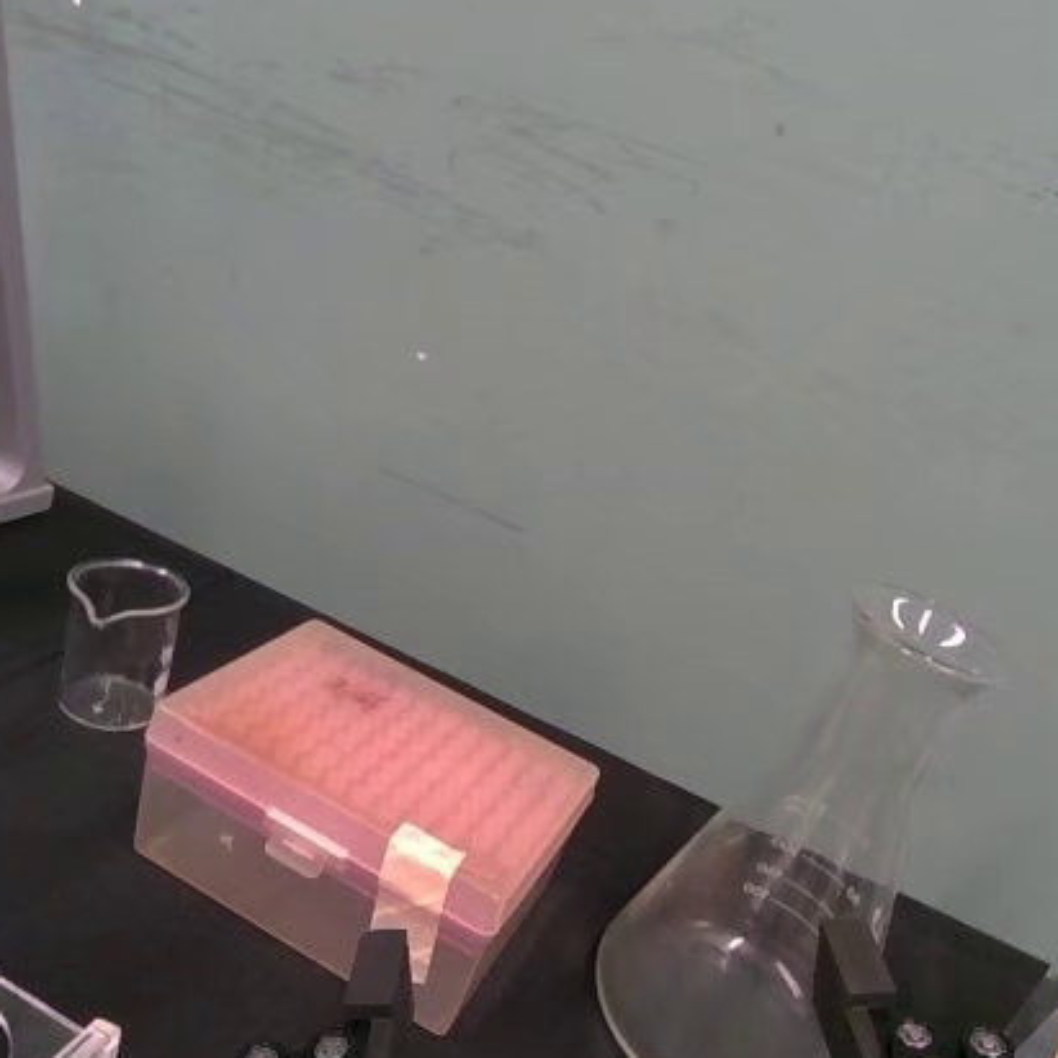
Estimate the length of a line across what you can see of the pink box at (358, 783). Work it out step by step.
Physical span ≈ 9.4 cm
Edge pixels: (269, 932), (423, 676)
Span in the image = √((423 - 269)² + (932 - 676)²) = 299 px
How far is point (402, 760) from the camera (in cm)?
30.6
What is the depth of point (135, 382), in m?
0.776
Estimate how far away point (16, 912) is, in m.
0.275
